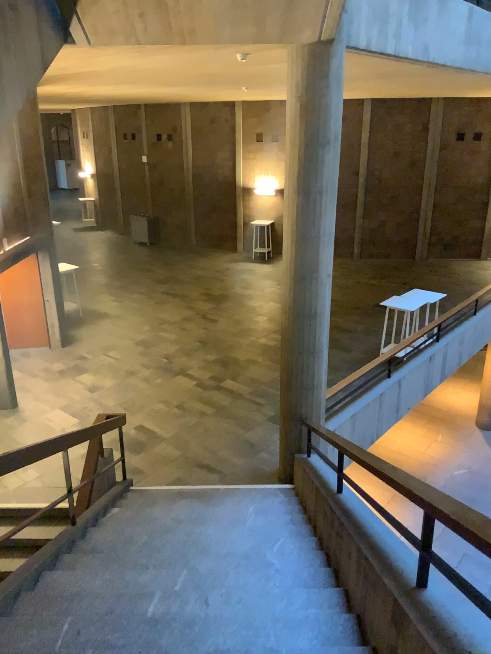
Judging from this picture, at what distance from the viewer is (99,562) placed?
3.76m

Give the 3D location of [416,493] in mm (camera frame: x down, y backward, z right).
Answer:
(660, -2062, 656)

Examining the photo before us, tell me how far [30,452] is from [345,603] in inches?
83.5

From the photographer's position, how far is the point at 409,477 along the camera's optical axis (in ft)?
7.31

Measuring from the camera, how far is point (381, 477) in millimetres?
2473

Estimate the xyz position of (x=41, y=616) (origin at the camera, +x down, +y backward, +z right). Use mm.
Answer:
(1590, -2910, -1093)

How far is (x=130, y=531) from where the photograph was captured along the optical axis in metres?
4.49

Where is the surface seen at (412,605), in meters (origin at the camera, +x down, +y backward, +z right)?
(1.07, -2.03, 0.63)

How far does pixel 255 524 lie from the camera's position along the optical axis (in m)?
4.75

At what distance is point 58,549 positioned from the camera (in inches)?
153

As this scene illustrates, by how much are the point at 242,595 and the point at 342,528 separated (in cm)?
73

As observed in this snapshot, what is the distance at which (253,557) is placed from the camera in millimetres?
3828

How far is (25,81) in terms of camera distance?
3891mm

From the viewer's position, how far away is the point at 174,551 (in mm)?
3959
